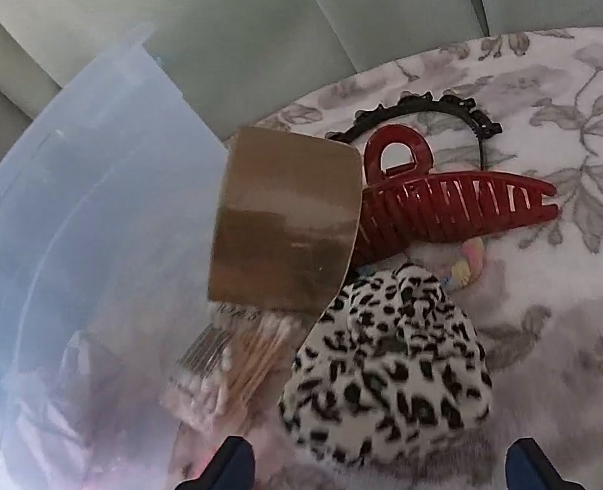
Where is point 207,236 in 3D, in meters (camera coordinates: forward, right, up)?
(0.261, -0.062, 0.007)

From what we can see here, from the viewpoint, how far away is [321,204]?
0.515 ft

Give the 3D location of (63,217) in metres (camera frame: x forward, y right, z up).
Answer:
(0.175, -0.120, 0.020)

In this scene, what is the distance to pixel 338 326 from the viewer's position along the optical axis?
145 millimetres

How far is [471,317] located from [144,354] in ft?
0.567

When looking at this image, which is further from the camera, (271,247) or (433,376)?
(271,247)

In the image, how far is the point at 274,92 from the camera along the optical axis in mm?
370

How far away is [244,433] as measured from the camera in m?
0.181

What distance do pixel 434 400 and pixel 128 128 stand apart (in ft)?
0.691

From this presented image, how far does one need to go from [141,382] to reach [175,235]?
0.290 feet

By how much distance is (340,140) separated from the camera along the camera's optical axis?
0.286 m

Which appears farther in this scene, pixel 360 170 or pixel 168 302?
pixel 168 302

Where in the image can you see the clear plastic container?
[44, 291]

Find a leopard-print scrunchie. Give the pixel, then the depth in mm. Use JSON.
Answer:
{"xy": [388, 382], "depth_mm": 112}

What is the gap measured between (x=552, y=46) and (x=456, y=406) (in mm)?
285

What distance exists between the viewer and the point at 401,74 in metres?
0.306

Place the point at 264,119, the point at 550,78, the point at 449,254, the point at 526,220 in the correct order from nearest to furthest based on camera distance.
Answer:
1. the point at 526,220
2. the point at 449,254
3. the point at 550,78
4. the point at 264,119

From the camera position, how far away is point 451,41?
0.282 metres

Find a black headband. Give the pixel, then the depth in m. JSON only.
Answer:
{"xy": [434, 107], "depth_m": 0.255}

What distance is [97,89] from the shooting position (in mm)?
189
